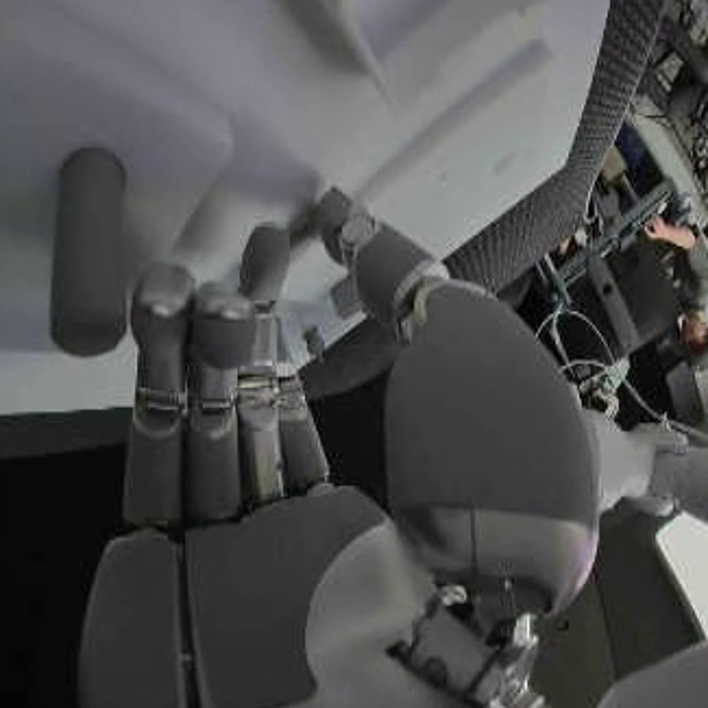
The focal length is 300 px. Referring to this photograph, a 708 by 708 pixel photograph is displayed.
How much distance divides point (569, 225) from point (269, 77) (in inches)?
23.71

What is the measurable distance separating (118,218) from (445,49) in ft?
0.316

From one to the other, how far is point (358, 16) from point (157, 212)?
0.076 meters

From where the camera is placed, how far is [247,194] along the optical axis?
0.331 feet

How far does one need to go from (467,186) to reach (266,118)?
0.131m

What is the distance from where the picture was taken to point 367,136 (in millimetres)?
104

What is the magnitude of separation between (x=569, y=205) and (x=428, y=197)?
0.360 meters

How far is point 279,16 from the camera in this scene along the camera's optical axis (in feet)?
0.177

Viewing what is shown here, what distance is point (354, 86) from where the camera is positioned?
82 mm

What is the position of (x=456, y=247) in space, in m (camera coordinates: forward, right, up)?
(0.266, 0.099, 0.081)

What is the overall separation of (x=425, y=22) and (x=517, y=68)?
2.31 inches

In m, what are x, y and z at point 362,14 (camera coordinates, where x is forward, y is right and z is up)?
(0.062, 0.004, 0.078)

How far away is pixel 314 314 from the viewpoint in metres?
0.228

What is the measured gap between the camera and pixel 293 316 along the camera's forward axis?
0.214 metres

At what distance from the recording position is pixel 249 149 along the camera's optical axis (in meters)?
0.085

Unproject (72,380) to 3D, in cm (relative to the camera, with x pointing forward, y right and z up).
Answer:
(13.0, -17.3, -1.8)

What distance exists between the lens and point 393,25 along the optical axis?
67mm

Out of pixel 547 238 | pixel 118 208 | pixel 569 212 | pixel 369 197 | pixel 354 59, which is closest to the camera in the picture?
pixel 118 208

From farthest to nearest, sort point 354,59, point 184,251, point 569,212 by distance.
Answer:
point 569,212, point 184,251, point 354,59

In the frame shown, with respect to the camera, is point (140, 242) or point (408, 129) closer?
point (140, 242)

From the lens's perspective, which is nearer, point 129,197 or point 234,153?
point 129,197

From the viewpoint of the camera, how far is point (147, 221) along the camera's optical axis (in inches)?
2.85

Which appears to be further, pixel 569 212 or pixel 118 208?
pixel 569 212
